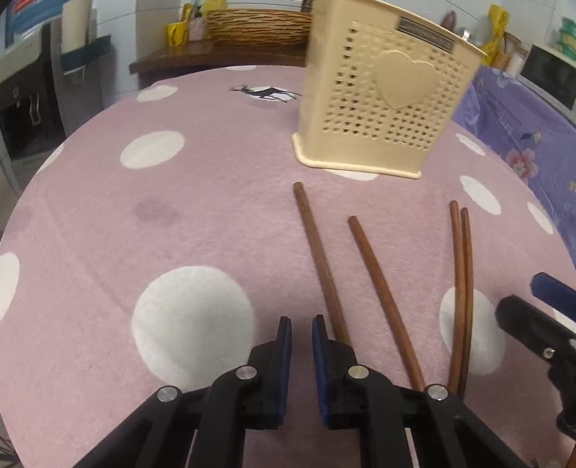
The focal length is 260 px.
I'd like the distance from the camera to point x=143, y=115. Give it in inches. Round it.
11 in.
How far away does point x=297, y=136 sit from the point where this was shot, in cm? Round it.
Roughly 24 cm.
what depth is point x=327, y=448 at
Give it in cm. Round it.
Approximately 9 cm.
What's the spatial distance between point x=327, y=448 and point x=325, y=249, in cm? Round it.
I get 12 cm.
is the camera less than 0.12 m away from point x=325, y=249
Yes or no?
No
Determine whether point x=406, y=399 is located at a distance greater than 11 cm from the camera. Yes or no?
No
